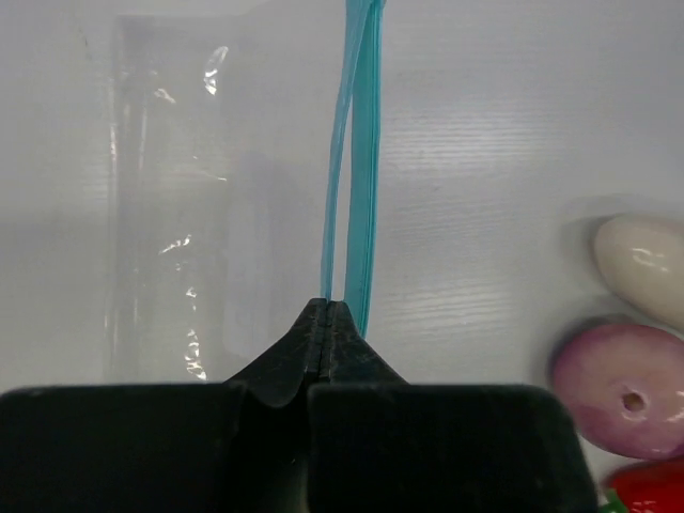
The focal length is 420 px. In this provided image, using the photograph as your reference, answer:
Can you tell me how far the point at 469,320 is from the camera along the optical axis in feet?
0.887

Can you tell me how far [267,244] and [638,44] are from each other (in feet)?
0.837

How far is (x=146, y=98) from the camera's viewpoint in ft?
0.764

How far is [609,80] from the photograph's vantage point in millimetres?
253

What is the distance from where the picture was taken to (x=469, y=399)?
3.4cm

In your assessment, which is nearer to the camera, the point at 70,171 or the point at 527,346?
the point at 70,171

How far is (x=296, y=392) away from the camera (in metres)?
0.071

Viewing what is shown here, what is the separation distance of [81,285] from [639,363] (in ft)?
1.061

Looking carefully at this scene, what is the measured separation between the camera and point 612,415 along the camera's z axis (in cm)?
23.2

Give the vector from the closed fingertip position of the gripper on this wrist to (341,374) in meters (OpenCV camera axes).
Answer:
(0.005, 0.006, -0.068)

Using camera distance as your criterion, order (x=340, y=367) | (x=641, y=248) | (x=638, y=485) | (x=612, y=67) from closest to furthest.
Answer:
(x=340, y=367)
(x=641, y=248)
(x=612, y=67)
(x=638, y=485)

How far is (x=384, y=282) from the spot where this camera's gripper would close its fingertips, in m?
0.116

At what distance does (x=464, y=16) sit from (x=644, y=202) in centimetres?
16.5

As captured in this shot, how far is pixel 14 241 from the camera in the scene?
239mm

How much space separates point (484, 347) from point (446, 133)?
13.9 centimetres

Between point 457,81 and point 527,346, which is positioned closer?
point 457,81

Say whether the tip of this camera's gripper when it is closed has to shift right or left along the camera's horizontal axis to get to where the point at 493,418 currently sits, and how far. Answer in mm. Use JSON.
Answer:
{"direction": "right", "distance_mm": 17}

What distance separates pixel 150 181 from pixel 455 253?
18.8 centimetres

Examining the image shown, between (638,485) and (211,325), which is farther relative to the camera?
(638,485)

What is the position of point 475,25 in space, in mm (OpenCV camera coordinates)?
(76, -138, 241)

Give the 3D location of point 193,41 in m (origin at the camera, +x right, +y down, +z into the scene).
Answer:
(-0.084, -0.123, 0.230)

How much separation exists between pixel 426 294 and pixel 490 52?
14.9 cm

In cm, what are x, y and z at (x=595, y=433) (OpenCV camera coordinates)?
(14.7, 10.0, 24.2)

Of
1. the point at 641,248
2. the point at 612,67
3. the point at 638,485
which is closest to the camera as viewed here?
the point at 641,248

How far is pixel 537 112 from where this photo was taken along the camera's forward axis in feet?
0.828

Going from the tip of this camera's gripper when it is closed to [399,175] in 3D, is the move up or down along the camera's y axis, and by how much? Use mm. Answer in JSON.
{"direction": "up", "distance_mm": 68}

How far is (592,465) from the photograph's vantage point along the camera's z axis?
29.3cm
